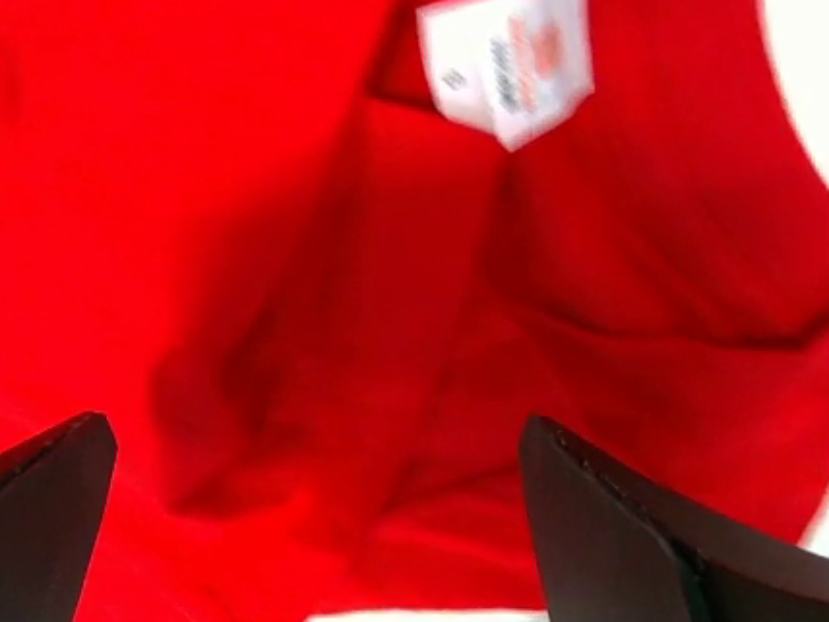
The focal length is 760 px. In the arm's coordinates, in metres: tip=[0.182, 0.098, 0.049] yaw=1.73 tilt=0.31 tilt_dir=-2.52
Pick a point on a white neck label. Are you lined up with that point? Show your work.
White neck label: pixel (506, 49)
Spot straight below the gripper: (344, 329)
Error right in the image ≈ 0.029 m
Error up in the image ≈ 0.066 m
Image right, in the arm's axes = (cos(yaw), sin(yaw)) = (cos(1.73), sin(1.73)) = (-0.159, 0.987)
Image up, in the arm's axes = (-sin(yaw), cos(yaw)) = (-0.987, -0.159)
Move = error right * image right + error up * image up = 0.029 * (-0.159, 0.987) + 0.066 * (-0.987, -0.159) = (-0.070, 0.018) m
New position = tip + move = (0.182, 0.098) + (-0.070, 0.018) = (0.112, 0.116) m
Distance to move = sqrt((-0.070)^2 + 0.018^2) = 0.072 m
Lined up (within 0.02 m)? 0.072 >= 0.02, so no
